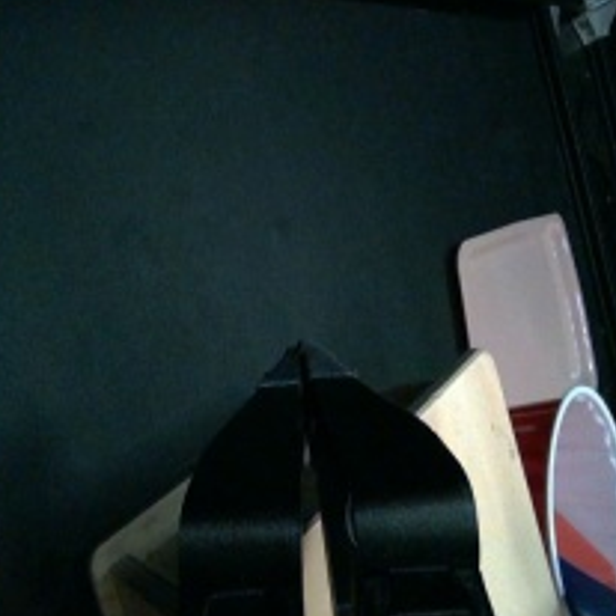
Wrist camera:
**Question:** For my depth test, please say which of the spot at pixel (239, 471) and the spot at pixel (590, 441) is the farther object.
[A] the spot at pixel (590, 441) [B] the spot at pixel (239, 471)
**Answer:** [A] the spot at pixel (590, 441)

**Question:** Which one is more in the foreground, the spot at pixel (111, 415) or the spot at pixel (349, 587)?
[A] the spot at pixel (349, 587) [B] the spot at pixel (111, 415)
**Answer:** [A] the spot at pixel (349, 587)

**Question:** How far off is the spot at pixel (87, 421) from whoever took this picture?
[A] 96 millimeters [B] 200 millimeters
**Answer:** [B] 200 millimeters

